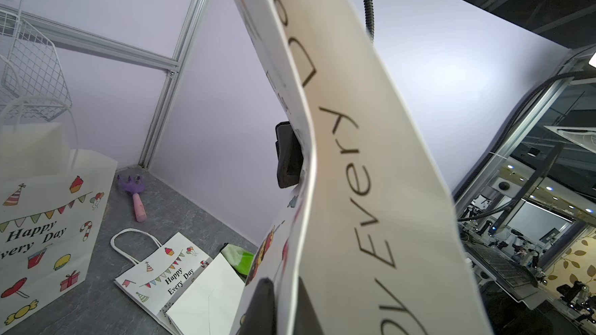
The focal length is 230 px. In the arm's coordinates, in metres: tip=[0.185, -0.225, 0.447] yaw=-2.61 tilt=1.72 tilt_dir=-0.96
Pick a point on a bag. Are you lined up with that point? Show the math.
Bag: at (24, 226)
Where the gripper would land if lowered vertically: (275, 289)
Offset right in the picture ≈ -0.265 m
Offset up in the picture ≈ 0.188 m
Picture right, in the arm's axes = (cos(yaw), sin(yaw)) = (cos(-2.61), sin(-2.61)) = (-0.862, -0.507)
Picture up, in the arm's axes = (-sin(yaw), cos(yaw)) = (0.507, -0.862)
Move = offset right × picture right + offset up × picture up = -0.265 × (-0.862, -0.507) + 0.188 × (0.507, -0.862) = (0.324, -0.028) m
New position = tip + move = (0.185, -0.225) + (0.324, -0.028) = (0.509, -0.253) m
Length of the move = √(0.324² + (-0.028)²) = 0.325 m
Lined up (within 0.02 m)? 0.325 ≥ 0.02, so no
